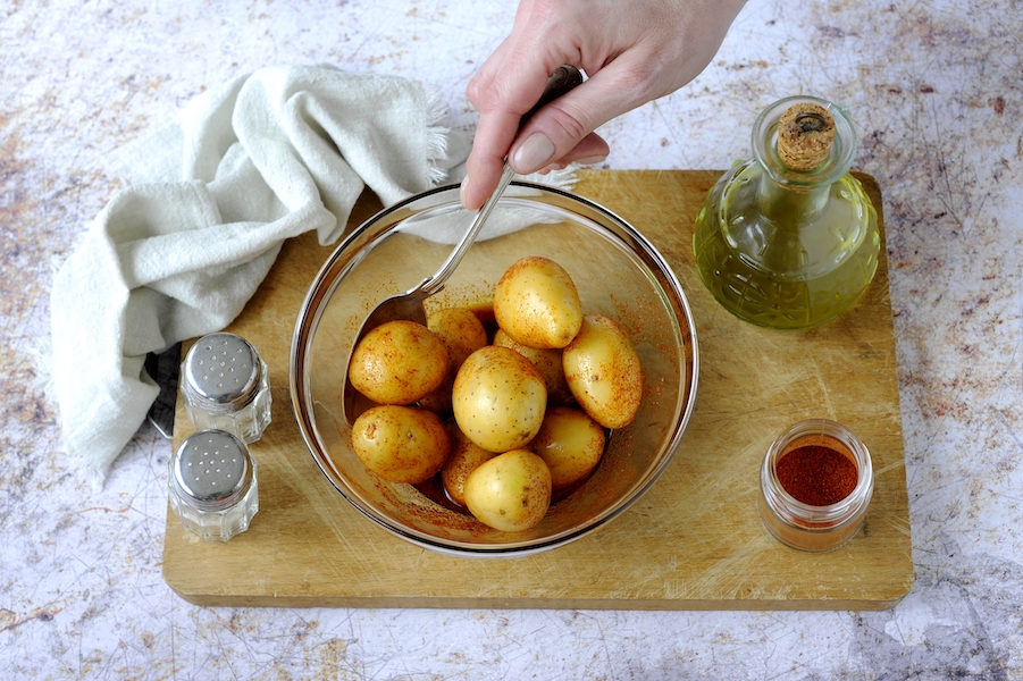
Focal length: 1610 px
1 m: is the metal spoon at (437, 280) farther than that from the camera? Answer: no
